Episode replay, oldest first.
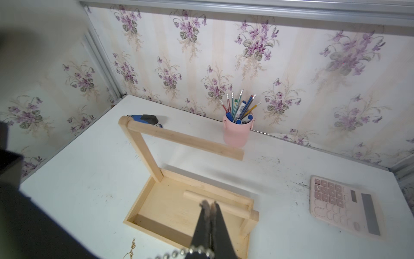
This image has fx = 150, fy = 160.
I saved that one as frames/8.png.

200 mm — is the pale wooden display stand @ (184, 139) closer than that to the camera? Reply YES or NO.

NO

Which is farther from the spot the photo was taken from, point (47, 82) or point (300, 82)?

point (47, 82)

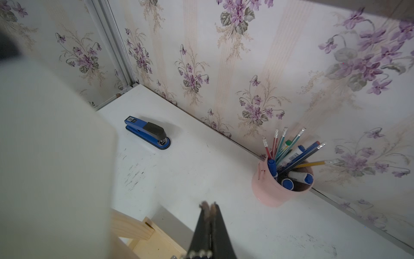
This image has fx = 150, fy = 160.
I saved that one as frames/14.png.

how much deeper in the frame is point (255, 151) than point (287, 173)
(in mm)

133 mm

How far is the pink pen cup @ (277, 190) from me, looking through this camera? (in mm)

288 mm

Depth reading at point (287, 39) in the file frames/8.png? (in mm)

393 mm

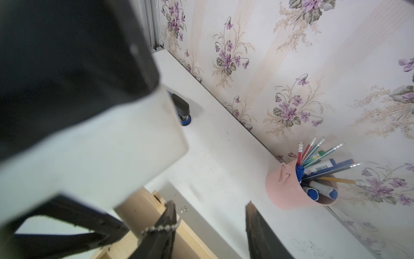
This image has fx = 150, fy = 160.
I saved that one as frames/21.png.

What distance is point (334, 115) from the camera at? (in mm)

299 mm

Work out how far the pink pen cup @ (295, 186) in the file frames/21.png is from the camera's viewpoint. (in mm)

284 mm

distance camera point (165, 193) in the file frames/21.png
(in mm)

326 mm

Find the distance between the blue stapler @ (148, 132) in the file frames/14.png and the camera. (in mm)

411 mm

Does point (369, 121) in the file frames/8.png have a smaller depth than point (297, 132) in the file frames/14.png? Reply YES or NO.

NO

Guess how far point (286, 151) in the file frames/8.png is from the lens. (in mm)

530 mm

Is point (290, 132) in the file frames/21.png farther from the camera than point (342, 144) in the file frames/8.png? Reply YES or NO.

NO

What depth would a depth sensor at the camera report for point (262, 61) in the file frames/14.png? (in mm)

301 mm

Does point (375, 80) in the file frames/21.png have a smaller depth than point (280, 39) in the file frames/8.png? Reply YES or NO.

YES

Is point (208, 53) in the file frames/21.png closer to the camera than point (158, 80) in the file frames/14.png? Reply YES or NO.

YES

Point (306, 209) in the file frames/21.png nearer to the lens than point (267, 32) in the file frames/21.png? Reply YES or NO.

NO

